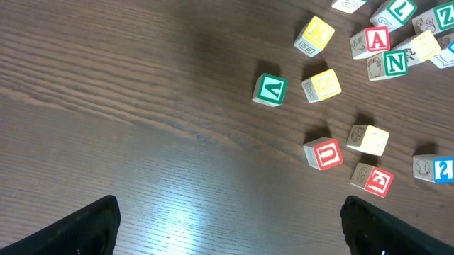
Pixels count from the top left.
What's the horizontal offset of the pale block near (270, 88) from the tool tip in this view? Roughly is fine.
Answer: The sideways correction needed to align the end effector with the pale block near (270, 88) is 2 inches right.
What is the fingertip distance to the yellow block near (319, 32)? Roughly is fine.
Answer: Distance from the claw tips to the yellow block near (319, 32) is estimated at 10 inches.
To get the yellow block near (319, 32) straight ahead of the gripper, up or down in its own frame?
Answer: To aim directly at the yellow block near (319, 32), the end effector must shift, in its own frame, up.
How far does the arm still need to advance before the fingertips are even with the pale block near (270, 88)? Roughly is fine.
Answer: The forward distance from the fingertips along the approach axis to the pale block near (270, 88) is 7 inches.
